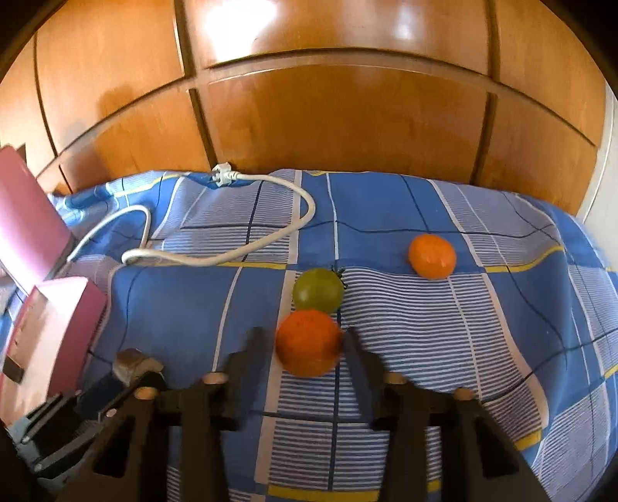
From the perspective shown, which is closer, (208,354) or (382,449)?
(382,449)

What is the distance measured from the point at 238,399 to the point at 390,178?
0.270 meters

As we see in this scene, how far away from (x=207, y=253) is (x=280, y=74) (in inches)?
8.63

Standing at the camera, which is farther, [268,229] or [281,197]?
[281,197]

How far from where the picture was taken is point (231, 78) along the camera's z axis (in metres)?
0.208

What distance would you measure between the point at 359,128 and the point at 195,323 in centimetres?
27.7

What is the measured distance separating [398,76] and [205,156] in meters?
0.275

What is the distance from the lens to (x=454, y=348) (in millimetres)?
129

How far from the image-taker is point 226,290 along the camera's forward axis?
170 millimetres

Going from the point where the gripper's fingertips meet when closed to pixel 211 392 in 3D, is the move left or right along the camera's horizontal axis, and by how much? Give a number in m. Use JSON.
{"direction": "left", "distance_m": 0.033}

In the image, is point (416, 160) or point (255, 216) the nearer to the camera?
point (255, 216)

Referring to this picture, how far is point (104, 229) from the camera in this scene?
261mm

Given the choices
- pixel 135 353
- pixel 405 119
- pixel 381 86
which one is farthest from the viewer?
pixel 405 119

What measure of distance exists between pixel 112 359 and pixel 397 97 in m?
0.394

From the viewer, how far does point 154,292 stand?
0.546 feet

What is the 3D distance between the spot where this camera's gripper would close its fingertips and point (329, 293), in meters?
0.027

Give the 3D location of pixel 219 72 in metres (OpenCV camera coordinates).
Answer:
(-0.103, -0.238, 0.201)

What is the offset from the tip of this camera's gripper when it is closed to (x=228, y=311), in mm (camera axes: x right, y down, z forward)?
(-55, -6, 30)

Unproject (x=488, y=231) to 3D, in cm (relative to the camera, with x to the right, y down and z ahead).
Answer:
(19.7, -4.0, 19.7)

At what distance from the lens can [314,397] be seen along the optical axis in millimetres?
122

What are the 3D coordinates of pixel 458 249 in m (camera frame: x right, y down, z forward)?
(0.141, -0.018, 0.184)

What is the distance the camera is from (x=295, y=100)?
0.232m

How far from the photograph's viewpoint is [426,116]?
22.4 centimetres

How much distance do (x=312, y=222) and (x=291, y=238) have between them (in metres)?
0.026

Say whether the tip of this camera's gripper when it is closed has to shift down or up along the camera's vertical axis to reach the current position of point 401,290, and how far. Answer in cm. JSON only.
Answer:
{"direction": "up", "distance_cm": 2.0}

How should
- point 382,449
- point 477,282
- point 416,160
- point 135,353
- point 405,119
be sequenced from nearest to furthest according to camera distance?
point 382,449, point 135,353, point 477,282, point 405,119, point 416,160

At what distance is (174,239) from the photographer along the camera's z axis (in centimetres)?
20.8
